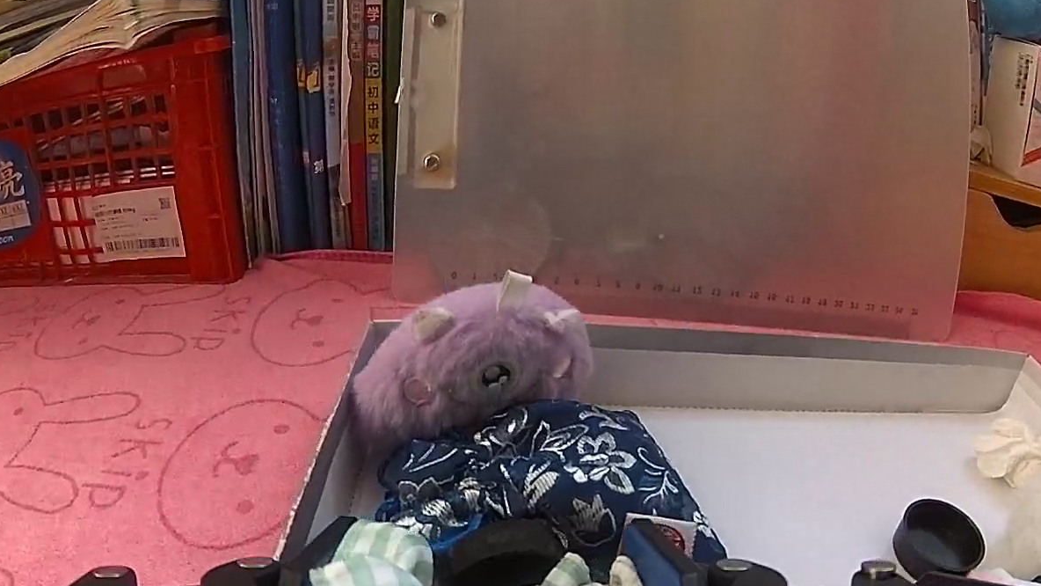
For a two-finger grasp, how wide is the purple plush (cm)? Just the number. 3.8
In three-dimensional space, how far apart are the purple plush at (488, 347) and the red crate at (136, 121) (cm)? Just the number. 25.9
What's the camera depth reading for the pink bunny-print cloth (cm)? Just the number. 21.8
